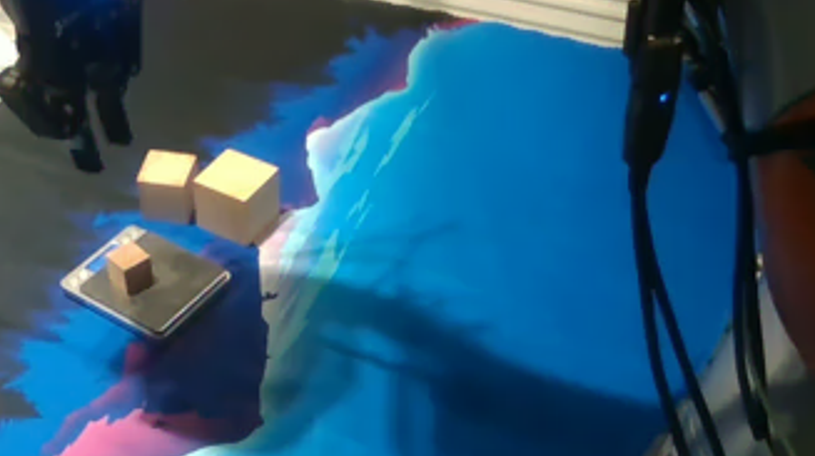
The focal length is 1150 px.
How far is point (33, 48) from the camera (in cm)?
74.5
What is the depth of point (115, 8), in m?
0.805
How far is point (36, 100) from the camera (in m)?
0.754
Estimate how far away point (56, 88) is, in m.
0.787
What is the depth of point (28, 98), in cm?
74.8
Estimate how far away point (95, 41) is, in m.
0.783
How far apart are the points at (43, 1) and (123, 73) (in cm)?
11.3
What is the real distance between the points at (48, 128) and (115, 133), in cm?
8.5
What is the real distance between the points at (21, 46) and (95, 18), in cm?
5.5
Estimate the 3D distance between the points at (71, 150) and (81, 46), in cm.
8.0
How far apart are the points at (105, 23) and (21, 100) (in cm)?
8.3
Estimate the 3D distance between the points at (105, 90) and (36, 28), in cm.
9.5
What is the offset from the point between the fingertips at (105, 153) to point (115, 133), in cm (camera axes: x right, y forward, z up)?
0.7, 0.4, 1.6
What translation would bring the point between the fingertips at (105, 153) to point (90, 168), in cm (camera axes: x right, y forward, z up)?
-0.9, -1.7, -1.4
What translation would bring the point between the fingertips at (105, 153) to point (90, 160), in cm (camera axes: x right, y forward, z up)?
-0.8, -2.3, -1.0
